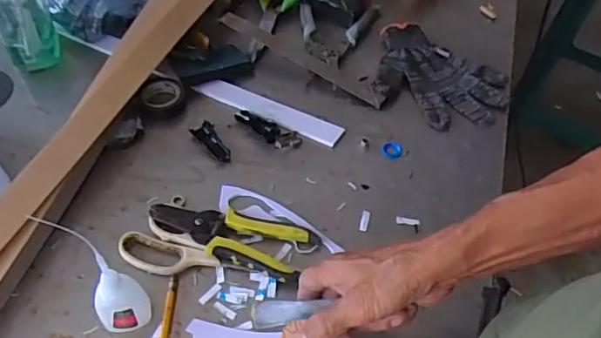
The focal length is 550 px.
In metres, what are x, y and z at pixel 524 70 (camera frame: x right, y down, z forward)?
(0.619, -0.270, 1.505)

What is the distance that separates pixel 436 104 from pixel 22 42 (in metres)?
0.521

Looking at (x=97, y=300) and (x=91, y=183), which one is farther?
(x=91, y=183)

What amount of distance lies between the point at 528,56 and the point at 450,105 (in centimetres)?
89.3

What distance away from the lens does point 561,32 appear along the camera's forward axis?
1485mm

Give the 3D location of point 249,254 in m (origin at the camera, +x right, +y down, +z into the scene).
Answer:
(-0.051, 0.085, 0.541)

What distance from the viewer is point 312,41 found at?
0.763 m

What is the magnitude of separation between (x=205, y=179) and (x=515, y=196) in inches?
13.50

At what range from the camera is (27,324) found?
1.650 feet

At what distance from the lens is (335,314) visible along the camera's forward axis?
1.342ft

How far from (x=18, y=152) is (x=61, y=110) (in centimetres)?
7.7

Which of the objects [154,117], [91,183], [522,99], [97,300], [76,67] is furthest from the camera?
[522,99]

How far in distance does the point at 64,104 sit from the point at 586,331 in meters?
0.642

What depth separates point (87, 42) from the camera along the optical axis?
73.8 centimetres

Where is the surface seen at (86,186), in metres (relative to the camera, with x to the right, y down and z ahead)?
(-0.235, 0.020, 0.600)

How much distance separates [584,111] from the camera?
190.7cm

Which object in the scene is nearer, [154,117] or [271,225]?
[271,225]

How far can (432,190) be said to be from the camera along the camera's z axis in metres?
0.618

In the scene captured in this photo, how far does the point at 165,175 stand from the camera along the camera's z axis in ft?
2.027

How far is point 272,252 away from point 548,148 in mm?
1344

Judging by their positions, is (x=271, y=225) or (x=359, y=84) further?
(x=359, y=84)

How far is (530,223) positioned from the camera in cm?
39.4

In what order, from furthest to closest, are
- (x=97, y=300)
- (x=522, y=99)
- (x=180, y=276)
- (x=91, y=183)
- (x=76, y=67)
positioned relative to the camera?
(x=522, y=99), (x=76, y=67), (x=91, y=183), (x=180, y=276), (x=97, y=300)
